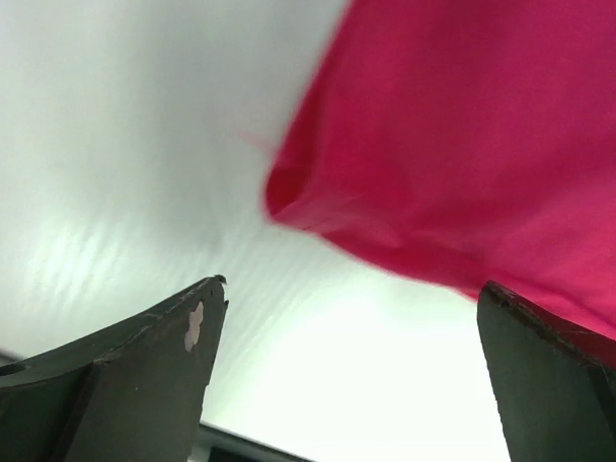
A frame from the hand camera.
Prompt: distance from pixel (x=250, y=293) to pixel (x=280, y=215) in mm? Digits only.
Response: 39

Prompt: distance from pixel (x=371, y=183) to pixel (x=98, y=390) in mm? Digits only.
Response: 96

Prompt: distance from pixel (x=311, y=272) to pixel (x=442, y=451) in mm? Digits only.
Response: 135

